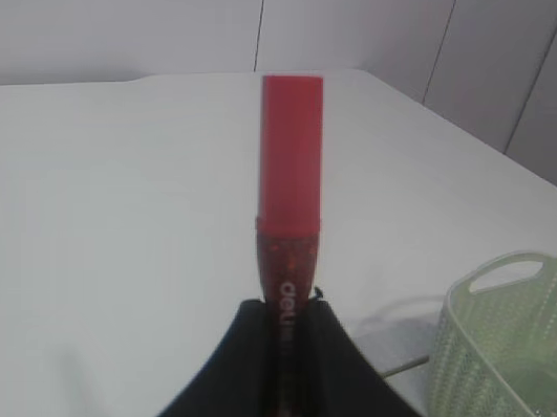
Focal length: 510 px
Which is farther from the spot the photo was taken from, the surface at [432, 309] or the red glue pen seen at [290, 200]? The farther one is the surface at [432, 309].
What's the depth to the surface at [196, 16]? 76.5 centimeters, roughly.
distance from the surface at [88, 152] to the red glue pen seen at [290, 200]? It's about 51.1 centimeters.
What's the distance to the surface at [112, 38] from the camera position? Its depth is about 73.1 centimeters.
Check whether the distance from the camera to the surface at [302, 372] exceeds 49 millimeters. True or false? true
